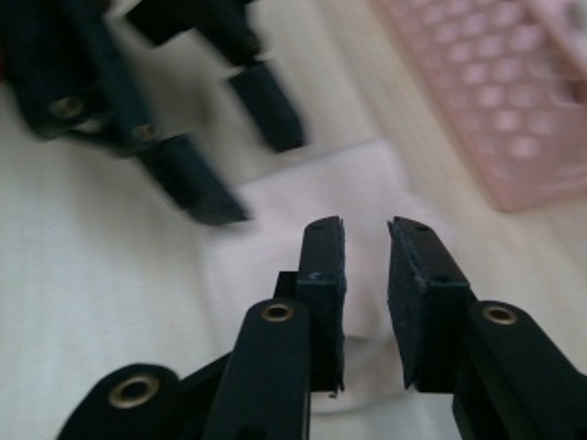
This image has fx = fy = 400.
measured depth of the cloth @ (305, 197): 0.169 meters
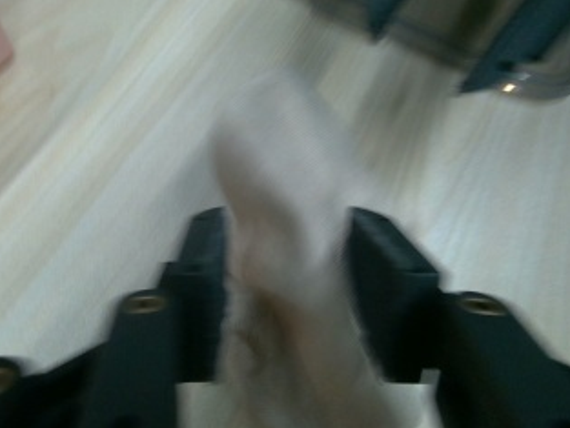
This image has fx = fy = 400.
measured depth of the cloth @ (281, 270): 0.115 meters
